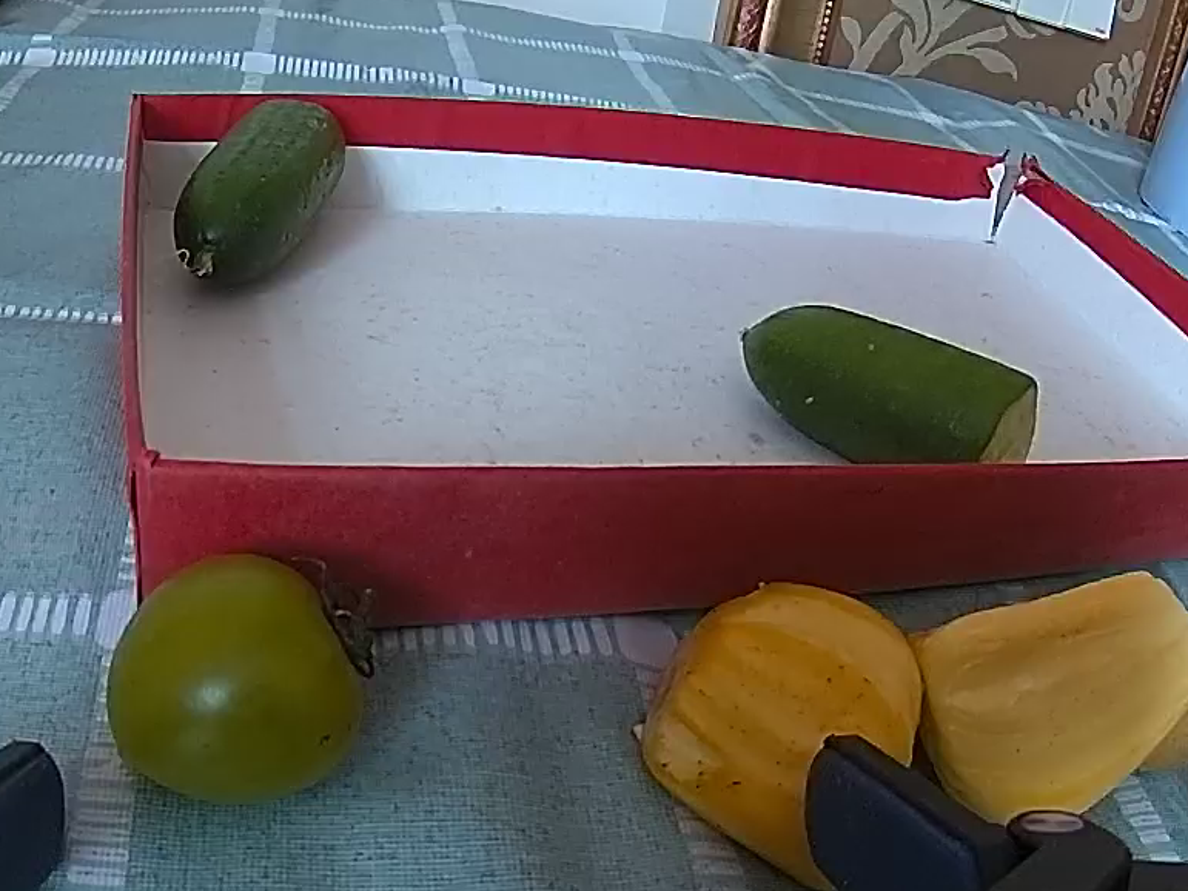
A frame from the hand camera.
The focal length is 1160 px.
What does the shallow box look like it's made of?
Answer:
Cardboard
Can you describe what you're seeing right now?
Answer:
I see a shallow red box with a white inside holding two green cucumber-like vegetables, with a green tomato and some yellow-orange pieces of produce in front of it on a checked cloth.
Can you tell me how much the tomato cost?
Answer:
No, I can't tell its price just by looking at it.
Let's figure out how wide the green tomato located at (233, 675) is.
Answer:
35 mm.
